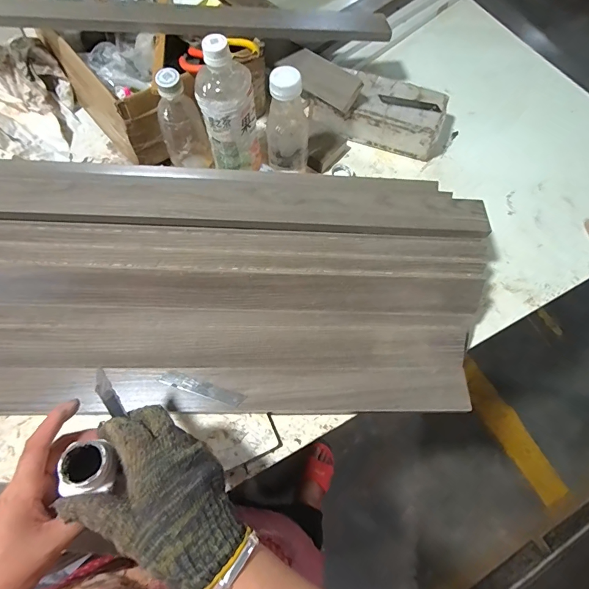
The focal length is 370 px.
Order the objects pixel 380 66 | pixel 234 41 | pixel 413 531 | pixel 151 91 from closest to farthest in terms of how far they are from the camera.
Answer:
pixel 151 91, pixel 234 41, pixel 380 66, pixel 413 531

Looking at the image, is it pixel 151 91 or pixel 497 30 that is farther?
pixel 497 30

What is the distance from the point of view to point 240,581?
0.868 feet

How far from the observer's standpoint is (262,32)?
1.852ft

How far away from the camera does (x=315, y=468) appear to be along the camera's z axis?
3.851 feet

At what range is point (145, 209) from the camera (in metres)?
0.442

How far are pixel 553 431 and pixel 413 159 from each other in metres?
1.380

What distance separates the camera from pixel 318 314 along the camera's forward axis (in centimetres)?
44.6

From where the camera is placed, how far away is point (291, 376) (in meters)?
0.441

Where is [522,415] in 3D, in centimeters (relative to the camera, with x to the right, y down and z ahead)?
(86.1, 45.7, 139.0)

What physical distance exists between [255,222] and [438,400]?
305 mm

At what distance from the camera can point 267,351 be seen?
1.452 ft

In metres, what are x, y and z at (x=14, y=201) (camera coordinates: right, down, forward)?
(-0.334, -0.111, 0.440)

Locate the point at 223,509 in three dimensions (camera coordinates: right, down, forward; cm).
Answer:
(-5.6, 16.9, 29.0)

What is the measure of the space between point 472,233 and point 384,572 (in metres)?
1.136

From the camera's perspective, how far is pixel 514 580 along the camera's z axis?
1015 millimetres

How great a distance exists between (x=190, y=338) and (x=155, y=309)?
0.179ft

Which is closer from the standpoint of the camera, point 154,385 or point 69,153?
point 154,385

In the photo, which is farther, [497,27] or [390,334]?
[497,27]

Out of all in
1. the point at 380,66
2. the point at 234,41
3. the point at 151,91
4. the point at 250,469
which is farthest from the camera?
the point at 380,66

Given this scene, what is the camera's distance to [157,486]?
0.263m

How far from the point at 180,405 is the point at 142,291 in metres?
0.140

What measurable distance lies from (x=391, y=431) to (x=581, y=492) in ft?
2.088
